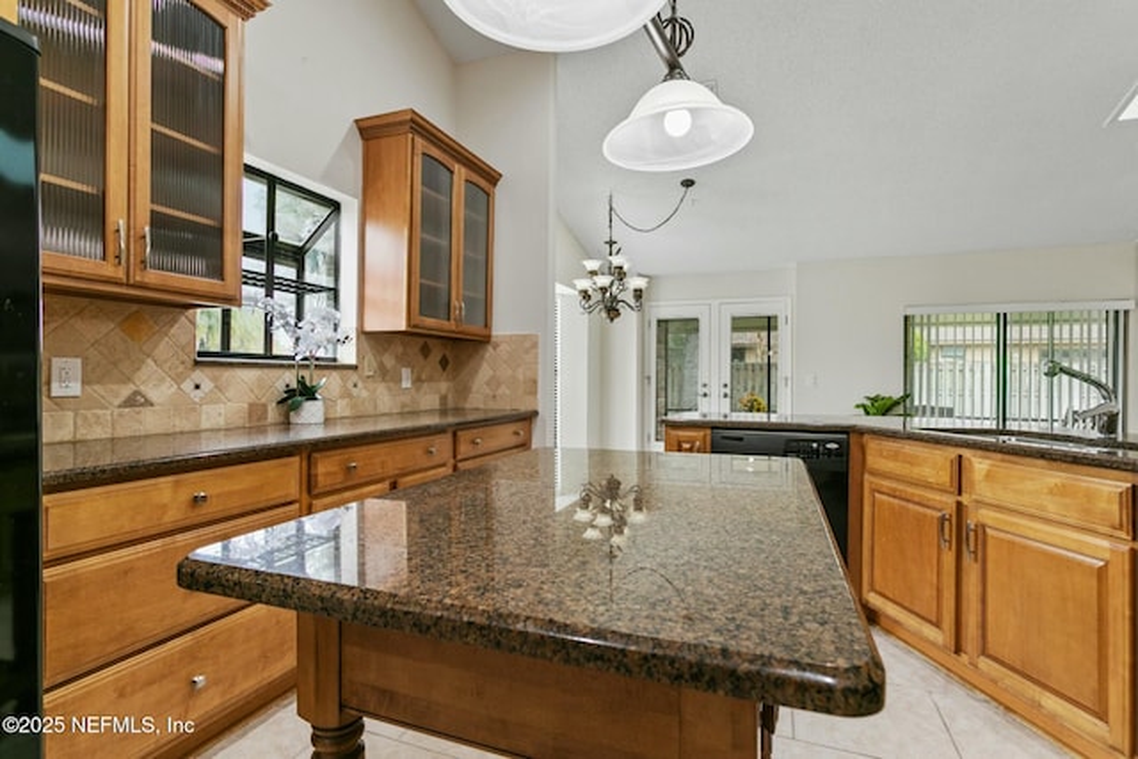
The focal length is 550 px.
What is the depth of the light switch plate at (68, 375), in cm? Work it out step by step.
Opposite edges: (65, 356), (65, 398)
True size ≈ 12.8 cm
Size in pixels = 398 - 356 = 42 px
Depth = focal length × true size / size in pixels = 550 × 12.8 / 42 = 167.6 cm
